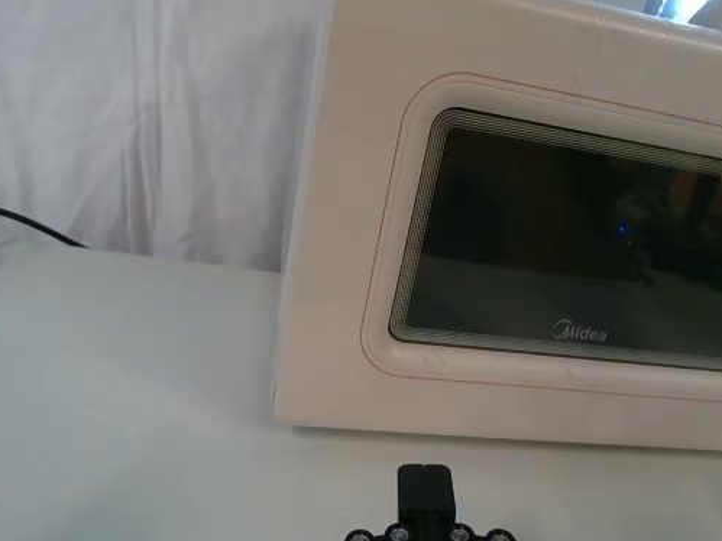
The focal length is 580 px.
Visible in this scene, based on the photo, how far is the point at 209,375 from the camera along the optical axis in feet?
1.229

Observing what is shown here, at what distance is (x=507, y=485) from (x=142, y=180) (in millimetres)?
453

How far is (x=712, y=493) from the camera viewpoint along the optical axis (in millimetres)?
333

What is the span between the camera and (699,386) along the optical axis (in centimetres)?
34.0

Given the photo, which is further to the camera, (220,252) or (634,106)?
(220,252)

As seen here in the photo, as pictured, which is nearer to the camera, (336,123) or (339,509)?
(336,123)

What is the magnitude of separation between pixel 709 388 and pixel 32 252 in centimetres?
53.3

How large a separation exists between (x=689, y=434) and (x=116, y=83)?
55.5cm

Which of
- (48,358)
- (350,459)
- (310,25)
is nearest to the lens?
(350,459)

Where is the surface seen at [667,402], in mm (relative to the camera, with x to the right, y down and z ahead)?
(188, 81, 340)

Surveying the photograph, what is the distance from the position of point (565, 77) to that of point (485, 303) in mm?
119

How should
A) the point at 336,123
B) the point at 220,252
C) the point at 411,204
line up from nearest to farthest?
the point at 336,123 < the point at 411,204 < the point at 220,252

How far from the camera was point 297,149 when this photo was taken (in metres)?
0.584

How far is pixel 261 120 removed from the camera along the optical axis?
573 mm

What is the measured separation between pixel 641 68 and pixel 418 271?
0.141m

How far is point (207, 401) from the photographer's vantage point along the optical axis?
347mm

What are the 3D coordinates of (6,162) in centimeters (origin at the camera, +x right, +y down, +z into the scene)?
(-33.8, -10.3, 56.2)

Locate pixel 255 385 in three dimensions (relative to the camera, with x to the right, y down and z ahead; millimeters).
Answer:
(-67, 74, 372)

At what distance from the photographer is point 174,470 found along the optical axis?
289mm

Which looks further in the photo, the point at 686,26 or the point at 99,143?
the point at 99,143

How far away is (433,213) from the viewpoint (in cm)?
28.0

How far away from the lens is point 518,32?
24.5 centimetres

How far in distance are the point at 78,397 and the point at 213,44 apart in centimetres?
35.5
